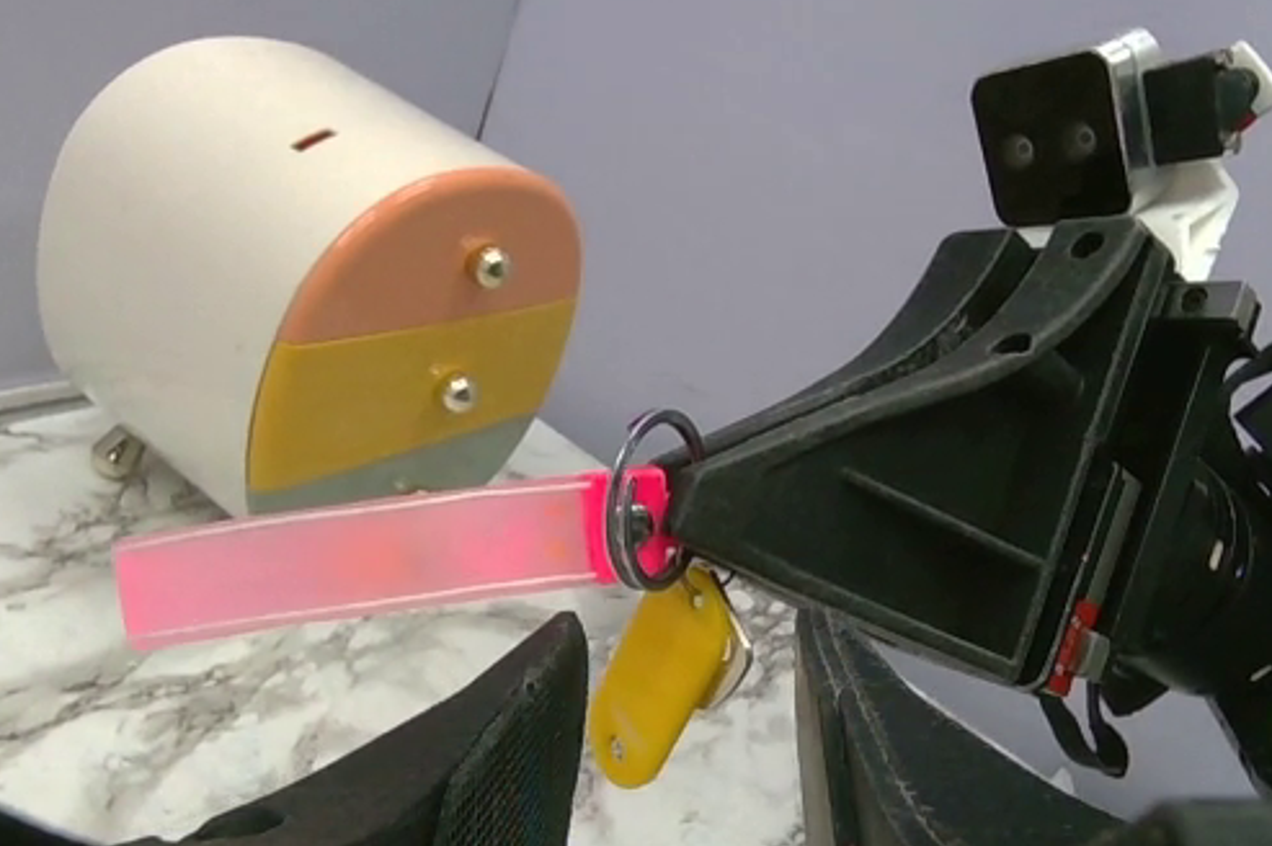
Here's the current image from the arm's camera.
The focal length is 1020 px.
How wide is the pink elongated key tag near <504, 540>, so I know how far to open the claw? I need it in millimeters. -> 17
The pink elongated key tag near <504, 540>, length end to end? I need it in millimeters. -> 72
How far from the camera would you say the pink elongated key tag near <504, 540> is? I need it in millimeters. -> 161
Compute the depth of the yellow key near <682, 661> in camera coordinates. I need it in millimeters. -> 177
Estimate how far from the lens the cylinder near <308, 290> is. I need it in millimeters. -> 437
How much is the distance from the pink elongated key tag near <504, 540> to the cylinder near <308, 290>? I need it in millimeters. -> 330
